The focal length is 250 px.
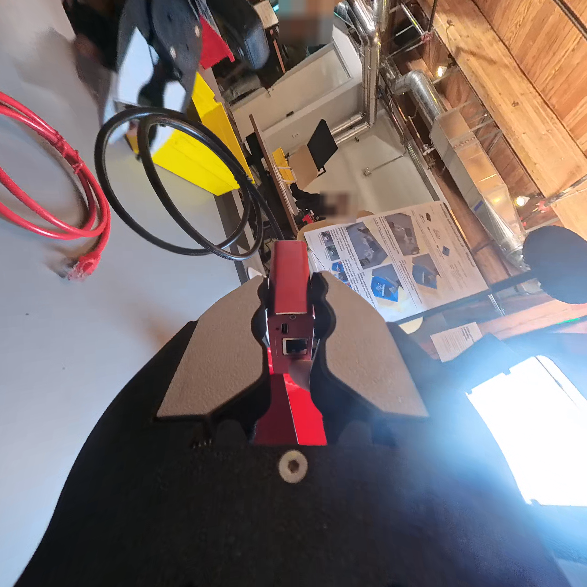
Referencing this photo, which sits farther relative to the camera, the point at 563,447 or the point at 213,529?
the point at 563,447

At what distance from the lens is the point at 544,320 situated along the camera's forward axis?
2267 mm

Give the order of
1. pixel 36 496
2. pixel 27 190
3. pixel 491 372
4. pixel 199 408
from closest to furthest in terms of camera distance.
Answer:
1. pixel 199 408
2. pixel 36 496
3. pixel 27 190
4. pixel 491 372

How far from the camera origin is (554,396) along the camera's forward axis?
41.3 cm

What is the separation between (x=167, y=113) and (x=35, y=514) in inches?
10.69

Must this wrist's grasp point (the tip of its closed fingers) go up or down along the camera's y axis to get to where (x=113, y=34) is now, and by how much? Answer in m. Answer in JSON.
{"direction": "up", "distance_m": 0.197}

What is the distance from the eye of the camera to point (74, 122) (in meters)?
0.291

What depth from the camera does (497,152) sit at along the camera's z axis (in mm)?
3383

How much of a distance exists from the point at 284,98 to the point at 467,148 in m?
3.753

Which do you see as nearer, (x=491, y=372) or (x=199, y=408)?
(x=199, y=408)

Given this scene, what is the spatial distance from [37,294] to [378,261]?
60.8cm

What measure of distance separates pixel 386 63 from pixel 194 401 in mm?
5435

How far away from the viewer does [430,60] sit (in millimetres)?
3953

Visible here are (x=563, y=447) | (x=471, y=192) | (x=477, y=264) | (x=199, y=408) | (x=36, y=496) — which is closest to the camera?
(x=199, y=408)

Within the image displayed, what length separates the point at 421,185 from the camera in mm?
4588

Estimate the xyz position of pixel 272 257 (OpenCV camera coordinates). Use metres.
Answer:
(-0.012, -0.021, 0.143)

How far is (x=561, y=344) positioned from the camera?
89.84 inches

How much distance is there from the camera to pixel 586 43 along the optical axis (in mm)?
2050

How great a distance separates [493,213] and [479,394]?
3039 mm

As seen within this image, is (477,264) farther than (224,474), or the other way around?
(477,264)

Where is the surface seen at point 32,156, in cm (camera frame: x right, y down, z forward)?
(-24.4, -12.8, 23.1)

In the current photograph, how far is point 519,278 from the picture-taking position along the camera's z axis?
4.127ft

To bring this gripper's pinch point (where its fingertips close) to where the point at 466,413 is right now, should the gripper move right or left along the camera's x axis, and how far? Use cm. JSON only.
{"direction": "right", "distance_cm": 4.5}

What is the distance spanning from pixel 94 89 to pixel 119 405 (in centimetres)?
47.8

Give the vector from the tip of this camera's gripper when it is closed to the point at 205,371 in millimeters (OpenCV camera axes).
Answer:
(-26, 32, -70)

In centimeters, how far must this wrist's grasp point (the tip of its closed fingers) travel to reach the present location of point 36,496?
20.7

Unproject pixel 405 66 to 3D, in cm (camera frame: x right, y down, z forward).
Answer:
(193.4, -391.3, 425.1)
